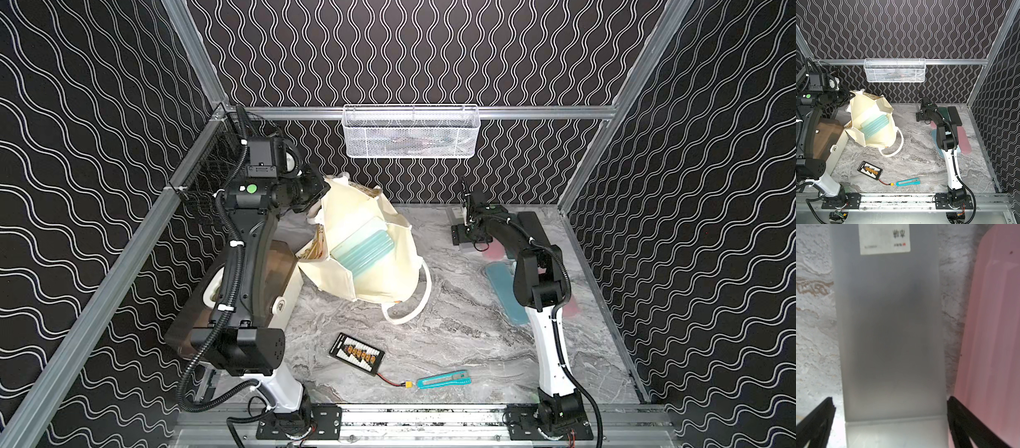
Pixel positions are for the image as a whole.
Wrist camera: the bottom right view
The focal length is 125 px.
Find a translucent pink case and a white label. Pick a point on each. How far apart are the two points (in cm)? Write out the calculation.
Translucent pink case: pixel (1018, 340), depth: about 9.5 cm
White label: pixel (885, 238), depth: about 8.7 cm
Gap in the image plane: about 12.1 cm
Depth gap = 9.5 - 8.7 = 0.8 cm
Total distance = sqrt(gap in the image plane^2 + depth gap^2) = sqrt(12.1^2 + 0.8^2) = 12.1 cm
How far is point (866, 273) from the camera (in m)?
0.090
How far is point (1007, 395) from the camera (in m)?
0.100
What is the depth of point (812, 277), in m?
0.103
